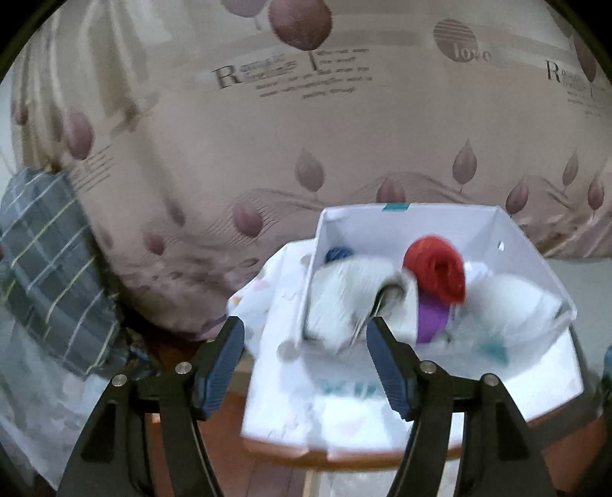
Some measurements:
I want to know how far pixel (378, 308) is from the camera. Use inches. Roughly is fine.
It's 6 inches away.
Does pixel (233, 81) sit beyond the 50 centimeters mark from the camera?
No.
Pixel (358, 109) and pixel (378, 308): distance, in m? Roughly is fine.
0.31 meters or so.
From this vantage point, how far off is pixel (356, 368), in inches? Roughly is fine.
It's 7 inches away.
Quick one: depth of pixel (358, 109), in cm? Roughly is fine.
31 centimeters, roughly.
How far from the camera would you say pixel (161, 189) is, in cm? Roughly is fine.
41 centimeters or so.
